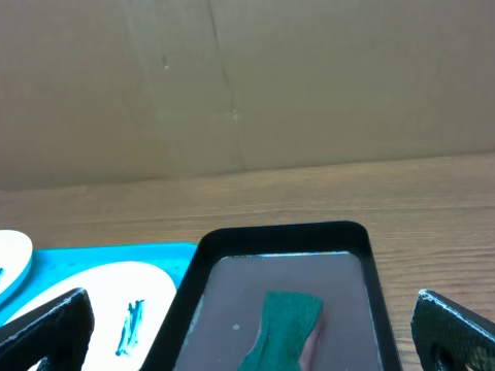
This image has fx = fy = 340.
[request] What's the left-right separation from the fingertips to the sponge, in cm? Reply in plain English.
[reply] Something like 3.5 cm to the right.
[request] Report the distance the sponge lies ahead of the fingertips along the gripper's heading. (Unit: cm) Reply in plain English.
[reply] Looks like 13.6 cm.
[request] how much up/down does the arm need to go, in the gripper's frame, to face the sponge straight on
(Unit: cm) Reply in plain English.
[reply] Move 14.8 cm down.
